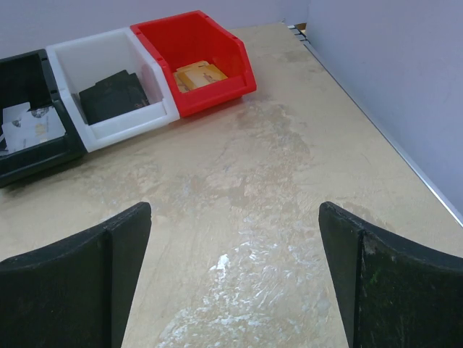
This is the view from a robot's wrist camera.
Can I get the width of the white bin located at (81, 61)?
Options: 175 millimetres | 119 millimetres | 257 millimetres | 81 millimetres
119 millimetres
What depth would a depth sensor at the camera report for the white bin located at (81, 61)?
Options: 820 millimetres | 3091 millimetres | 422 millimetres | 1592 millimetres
422 millimetres
